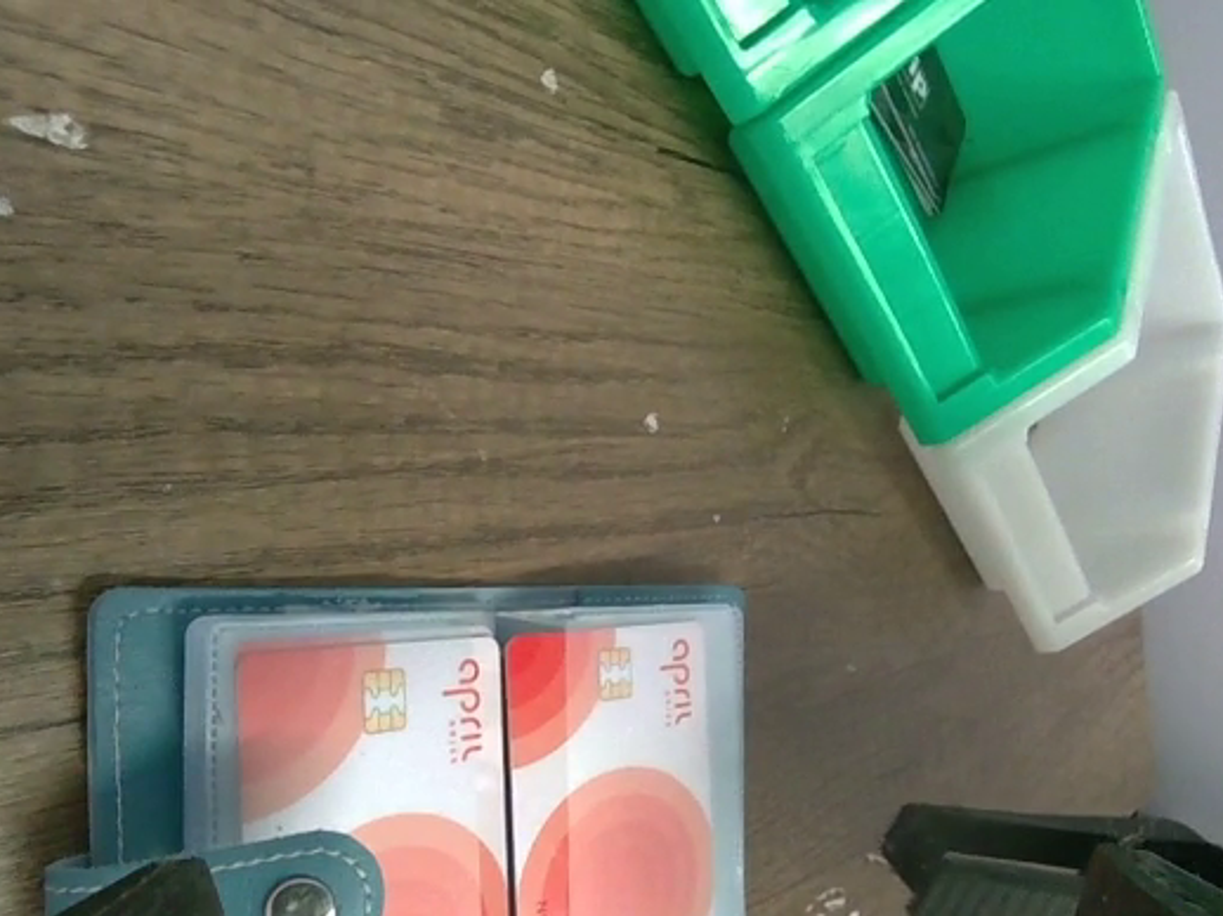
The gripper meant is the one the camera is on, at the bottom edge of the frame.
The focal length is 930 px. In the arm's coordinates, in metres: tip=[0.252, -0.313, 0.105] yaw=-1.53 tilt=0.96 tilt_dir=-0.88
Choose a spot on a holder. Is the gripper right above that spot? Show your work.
Holder: at (131, 685)
Spot straight below the gripper: (299, 826)
Offset right in the picture ≈ -0.019 m
Offset up in the picture ≈ 0.022 m
Picture right, in the arm's axes = (cos(yaw), sin(yaw)) = (cos(-1.53), sin(-1.53)) = (0.041, -0.999)
Picture up, in the arm's axes = (-sin(yaw), cos(yaw)) = (0.999, 0.041)
Move = offset right × picture right + offset up × picture up = -0.019 × (0.041, -0.999) + 0.022 × (0.999, 0.041) = (0.021, 0.020) m
Target = tip + move = (0.252, -0.313) + (0.021, 0.020) = (0.273, -0.293) m
Length of the move = √(0.021² + 0.020²) = 0.029 m
Lined up (within 0.02 m)? 0.029 ≥ 0.02, so no
